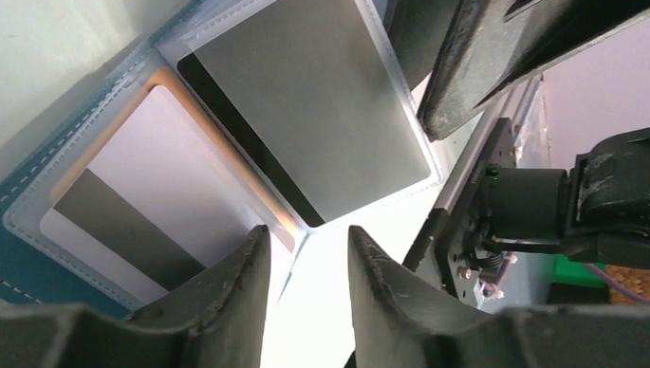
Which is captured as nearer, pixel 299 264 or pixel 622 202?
pixel 299 264

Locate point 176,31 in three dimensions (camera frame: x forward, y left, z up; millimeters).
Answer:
(121, 45, 46)

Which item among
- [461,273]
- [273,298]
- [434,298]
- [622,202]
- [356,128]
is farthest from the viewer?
[461,273]

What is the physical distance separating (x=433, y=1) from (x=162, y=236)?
108 mm

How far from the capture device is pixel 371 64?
123 millimetres

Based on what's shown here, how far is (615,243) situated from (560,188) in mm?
59

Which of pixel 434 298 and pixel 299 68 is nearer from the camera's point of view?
pixel 434 298

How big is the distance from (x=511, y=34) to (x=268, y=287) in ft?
0.363

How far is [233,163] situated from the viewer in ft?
0.456

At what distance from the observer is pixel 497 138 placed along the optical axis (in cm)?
38.8

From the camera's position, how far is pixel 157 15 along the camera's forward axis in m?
0.124

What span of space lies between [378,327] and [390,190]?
0.074 metres

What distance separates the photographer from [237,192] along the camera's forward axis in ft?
0.459

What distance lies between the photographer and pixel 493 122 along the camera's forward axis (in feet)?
1.327

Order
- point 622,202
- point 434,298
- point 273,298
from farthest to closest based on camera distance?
1. point 622,202
2. point 273,298
3. point 434,298

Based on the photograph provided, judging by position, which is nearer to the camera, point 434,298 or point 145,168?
point 434,298

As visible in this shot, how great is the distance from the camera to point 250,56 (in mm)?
118

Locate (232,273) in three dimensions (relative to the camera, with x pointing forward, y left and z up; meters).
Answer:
(0.097, 0.022, -0.021)

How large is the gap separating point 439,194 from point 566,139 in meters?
0.421

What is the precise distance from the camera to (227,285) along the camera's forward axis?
8.9cm

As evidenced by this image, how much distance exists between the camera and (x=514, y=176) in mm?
345

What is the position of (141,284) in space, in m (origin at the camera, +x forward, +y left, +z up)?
(0.113, 0.052, -0.028)

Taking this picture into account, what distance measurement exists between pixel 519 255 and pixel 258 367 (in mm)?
458
